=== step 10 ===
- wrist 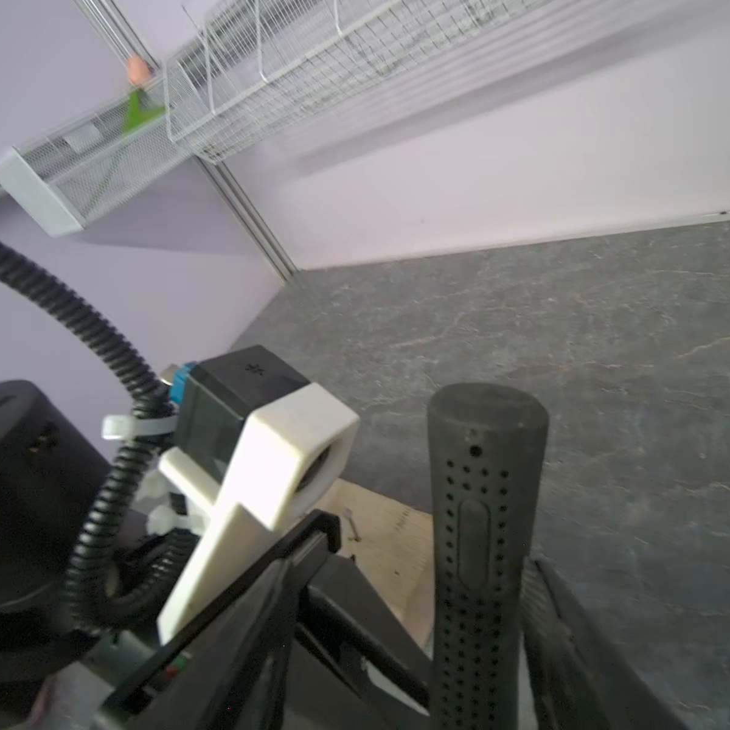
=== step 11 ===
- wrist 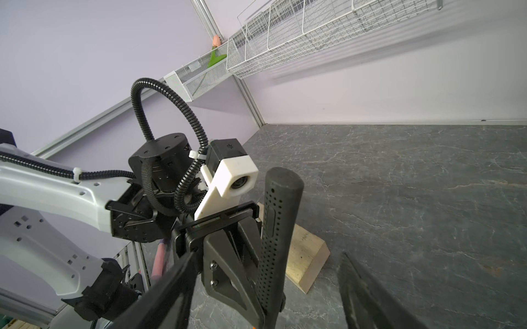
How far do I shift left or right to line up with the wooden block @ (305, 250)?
Right by 0.069 meters
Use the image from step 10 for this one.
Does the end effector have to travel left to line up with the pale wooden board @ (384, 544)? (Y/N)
Y
